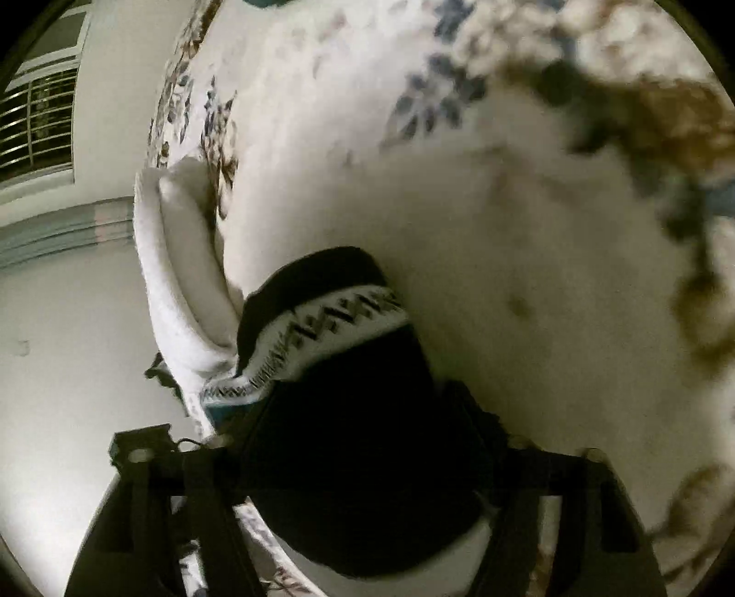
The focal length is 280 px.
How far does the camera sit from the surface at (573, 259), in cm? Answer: 6 centimetres
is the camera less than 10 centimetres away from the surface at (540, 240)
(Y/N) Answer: Y
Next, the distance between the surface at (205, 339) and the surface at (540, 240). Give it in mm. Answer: 204 millimetres
